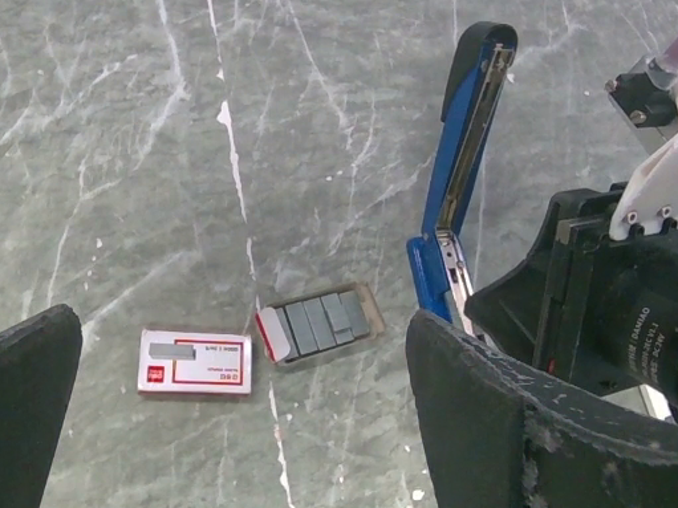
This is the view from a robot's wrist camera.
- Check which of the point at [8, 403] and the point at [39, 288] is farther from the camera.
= point at [39, 288]
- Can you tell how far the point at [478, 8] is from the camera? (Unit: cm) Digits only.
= 54.8
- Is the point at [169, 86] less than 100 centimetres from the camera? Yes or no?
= yes
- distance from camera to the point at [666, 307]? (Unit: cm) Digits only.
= 24.7
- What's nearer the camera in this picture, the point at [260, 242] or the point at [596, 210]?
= point at [596, 210]
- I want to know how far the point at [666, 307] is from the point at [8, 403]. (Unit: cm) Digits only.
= 24.2
